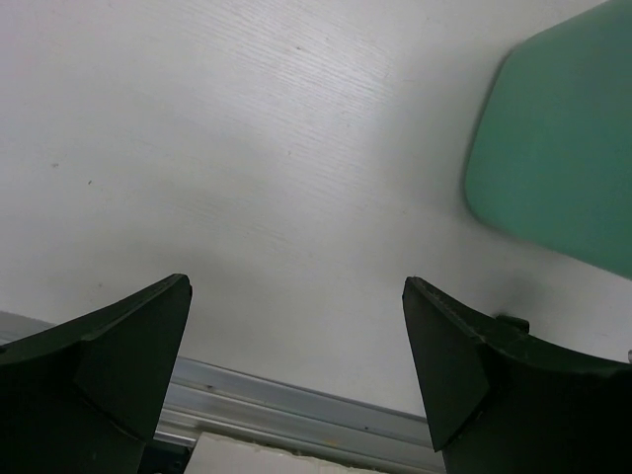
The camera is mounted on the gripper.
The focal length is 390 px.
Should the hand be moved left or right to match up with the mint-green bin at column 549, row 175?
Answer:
The mint-green bin at column 549, row 175? right.
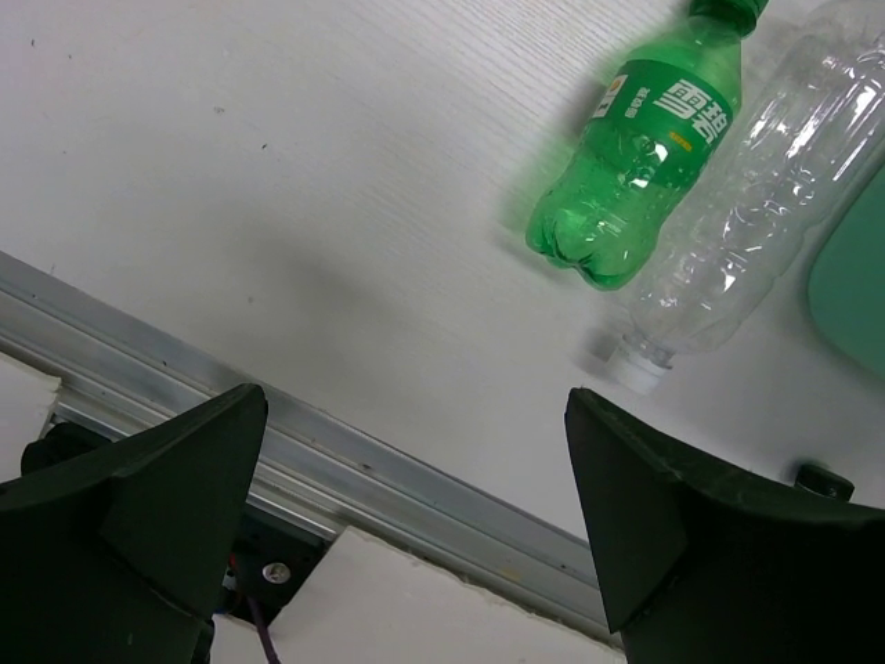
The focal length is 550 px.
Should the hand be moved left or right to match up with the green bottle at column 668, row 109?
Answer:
The green bottle at column 668, row 109? right.
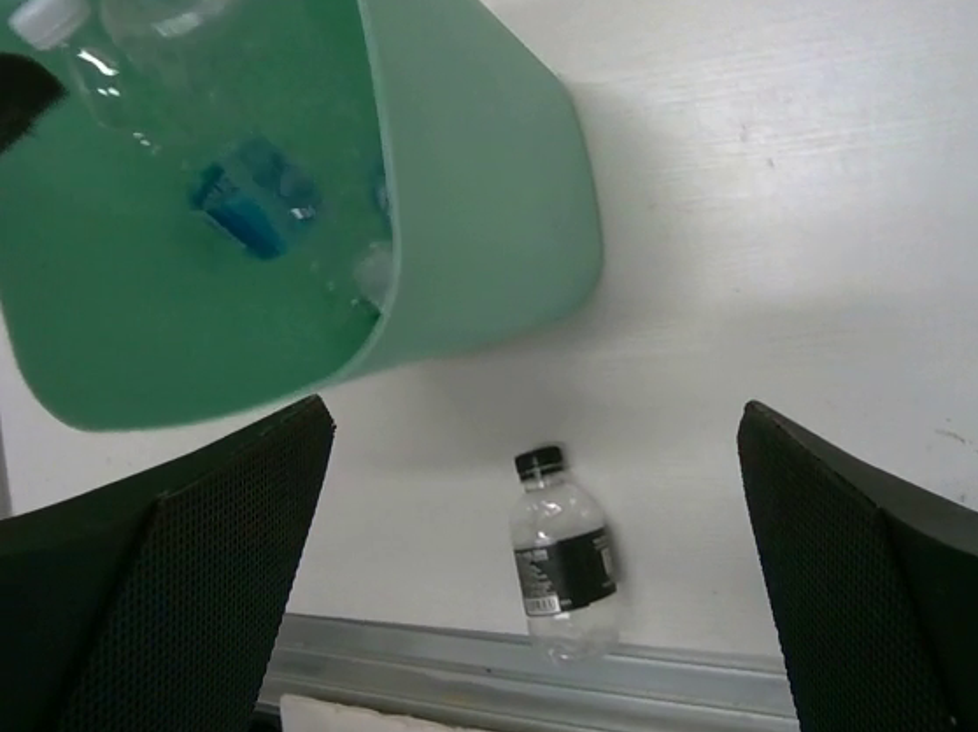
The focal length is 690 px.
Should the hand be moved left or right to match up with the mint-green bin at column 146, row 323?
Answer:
The mint-green bin at column 146, row 323? left.
